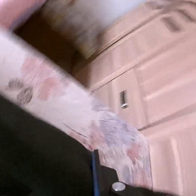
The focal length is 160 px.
### What is the depth separation between point 176,14 and point 118,32, the farther of the two? I need it in centimetres.
40.5cm

### Report the depth value at point 130,29. I need it in centimetres.
120.2cm

### What is the depth value of point 189,175? I need it in centimetres.
42.9cm

### Tell me the distance between the camera and point 109,31. I need it in centimetres.
145.6cm

### In three-dimensional space, how far apart are point 189,175 and point 85,94? I need it in centimetres.
42.4cm

